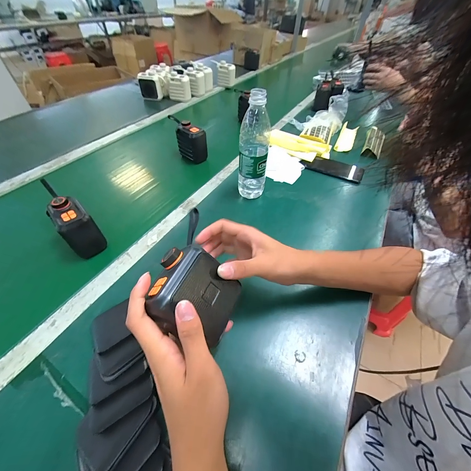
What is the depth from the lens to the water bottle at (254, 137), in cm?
47.4
